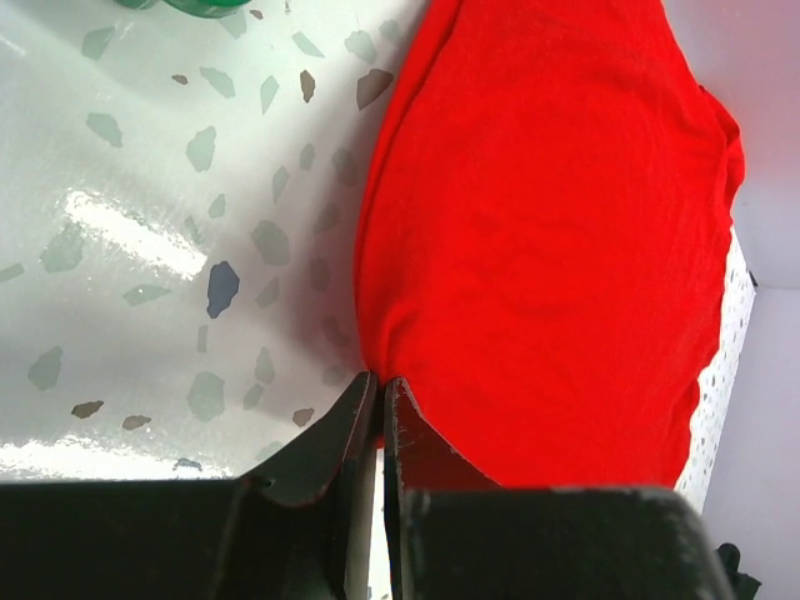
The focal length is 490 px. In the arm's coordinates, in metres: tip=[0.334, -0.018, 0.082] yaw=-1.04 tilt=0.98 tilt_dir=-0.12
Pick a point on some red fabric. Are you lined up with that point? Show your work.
Red fabric: at (556, 175)
Going straight down, the gripper lands at: (264, 346)
Gap right in the picture ≈ 0.202 m
Gap up in the picture ≈ 0.089 m
Picture right, in the arm's axes = (cos(yaw), sin(yaw)) = (cos(-1.04), sin(-1.04)) = (0.506, -0.862)
Picture up, in the arm's axes = (-sin(yaw), cos(yaw)) = (0.862, 0.506)
Move = gap right · picture right + gap up · picture up = 0.202 · (0.506, -0.862) + 0.089 · (0.862, 0.506) = (0.179, -0.129) m
New position = tip + move = (0.334, -0.018) + (0.179, -0.129) = (0.513, -0.147) m
Distance to move = √(0.179² + (-0.129)²) = 0.221 m
Lined up (within 0.02 m)? 0.221 ≥ 0.02, so no
